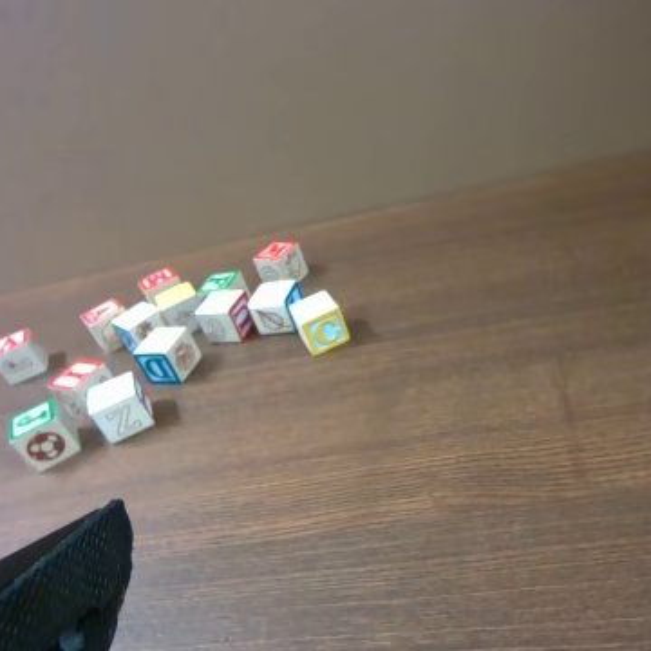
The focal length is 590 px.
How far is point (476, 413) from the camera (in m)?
0.334
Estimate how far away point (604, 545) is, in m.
0.252
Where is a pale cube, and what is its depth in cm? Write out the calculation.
Pixel: (18, 358)
Edges: (7, 334), (28, 376)
Apparent size = sqrt((28 - 7)^2 + (376 - 334)^2) = 47 px
Physical size: about 3.8 cm
Distance from the camera = focal length * physical size / apparent size = 590 * 3.8 / 47 = 47.7 cm
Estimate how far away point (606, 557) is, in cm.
24.6
